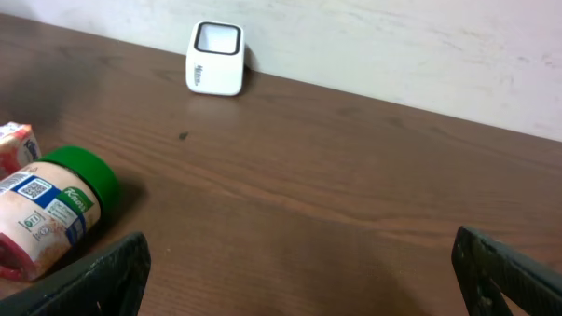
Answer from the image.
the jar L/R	Left
